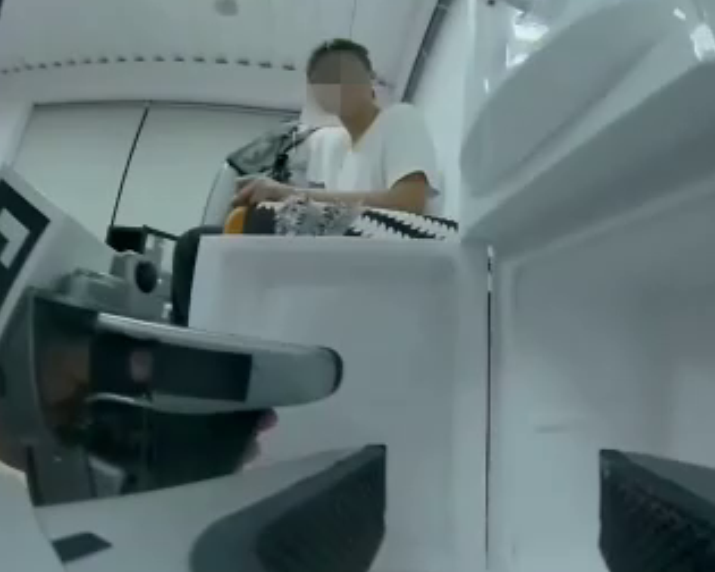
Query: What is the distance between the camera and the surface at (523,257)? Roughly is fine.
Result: 11 inches
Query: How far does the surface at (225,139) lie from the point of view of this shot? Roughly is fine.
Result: 145 inches
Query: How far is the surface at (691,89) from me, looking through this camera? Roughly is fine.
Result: 3 inches
